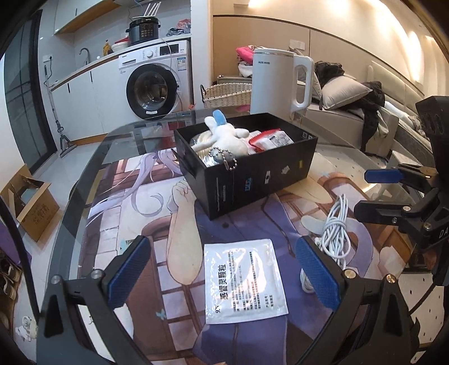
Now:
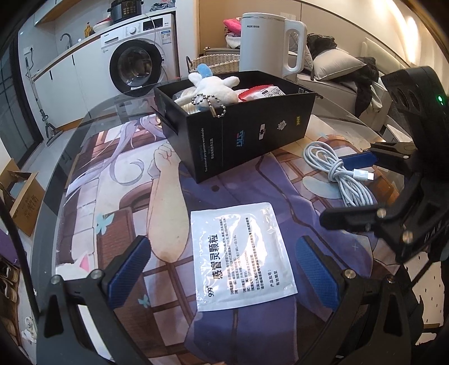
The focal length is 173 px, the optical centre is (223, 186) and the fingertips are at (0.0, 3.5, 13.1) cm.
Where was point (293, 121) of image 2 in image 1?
[296, 165]
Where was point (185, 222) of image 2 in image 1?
[199, 253]
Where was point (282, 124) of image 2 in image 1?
[285, 169]
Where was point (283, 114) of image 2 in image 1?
[287, 160]
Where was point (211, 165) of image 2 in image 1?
[223, 206]
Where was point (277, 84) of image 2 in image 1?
[284, 128]
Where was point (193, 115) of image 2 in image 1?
[210, 168]
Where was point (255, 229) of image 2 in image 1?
[257, 261]
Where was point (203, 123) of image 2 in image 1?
[217, 174]
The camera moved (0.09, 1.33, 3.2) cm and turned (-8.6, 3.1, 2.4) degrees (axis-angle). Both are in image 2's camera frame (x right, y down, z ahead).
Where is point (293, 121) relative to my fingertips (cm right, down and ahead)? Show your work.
Match in image 1: (296, 165)
Lens distortion: too large to triangulate
Depth ~ 19.3 cm
Right of the camera ~ 8.8 cm
Down from the camera ~ -8.1 cm
Offset = (right, down, depth) - fingertips = (8.8, -8.1, 19.3) - (0.0, 3.5, 13.1) = (8.8, -11.6, 6.2) cm
Is that point where the fingertips would close? no
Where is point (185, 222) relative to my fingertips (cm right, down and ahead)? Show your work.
Match in image 1: (199, 253)
Lens distortion: small
Without the rotation = (199, 253) rotated by (8.6, -3.1, -2.4) degrees = (193, 226)
Shift in x = 193 - 185 = 8 px, too small to triangulate
Depth ~ 14.4 cm
Right of the camera ~ -3.3 cm
Down from the camera ~ 3.1 cm
Offset = (right, down, depth) - fingertips = (-3.3, 3.1, 14.4) - (0.0, 3.5, 13.1) = (-3.3, -0.4, 1.3) cm
Is that point where the fingertips would close? maybe
